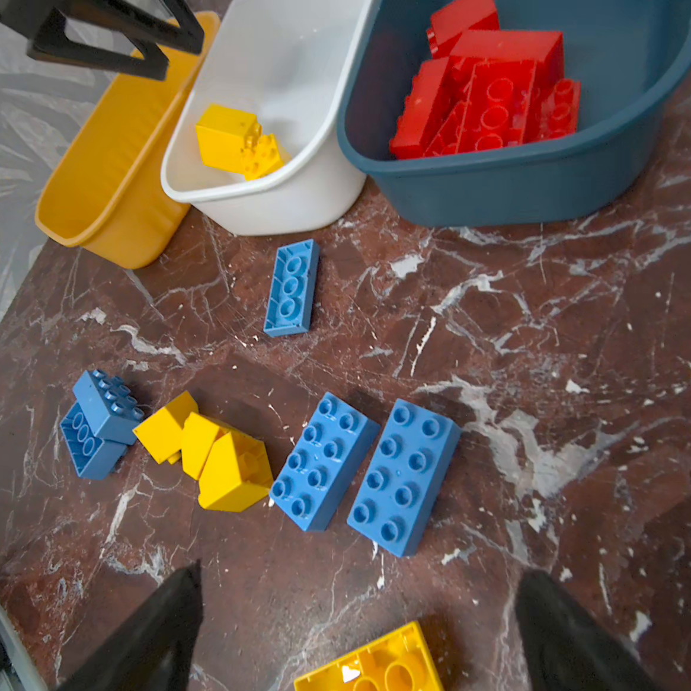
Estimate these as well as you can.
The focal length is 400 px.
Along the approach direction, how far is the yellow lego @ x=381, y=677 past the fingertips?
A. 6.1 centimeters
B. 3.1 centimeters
B. 3.1 centimeters
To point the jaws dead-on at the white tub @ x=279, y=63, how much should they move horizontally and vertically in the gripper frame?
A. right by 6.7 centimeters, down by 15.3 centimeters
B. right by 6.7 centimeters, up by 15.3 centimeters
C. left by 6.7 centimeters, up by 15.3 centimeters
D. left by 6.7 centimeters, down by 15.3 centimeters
C. left by 6.7 centimeters, up by 15.3 centimeters
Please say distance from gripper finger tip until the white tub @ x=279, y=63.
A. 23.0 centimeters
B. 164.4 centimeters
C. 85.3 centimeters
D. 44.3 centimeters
D. 44.3 centimeters
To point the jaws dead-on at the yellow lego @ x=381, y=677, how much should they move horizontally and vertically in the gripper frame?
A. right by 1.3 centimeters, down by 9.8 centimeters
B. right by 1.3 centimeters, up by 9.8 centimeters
A. right by 1.3 centimeters, down by 9.8 centimeters
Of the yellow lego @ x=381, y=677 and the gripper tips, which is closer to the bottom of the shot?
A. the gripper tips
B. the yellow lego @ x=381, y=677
B. the yellow lego @ x=381, y=677
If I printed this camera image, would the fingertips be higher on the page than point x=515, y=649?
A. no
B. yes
B. yes
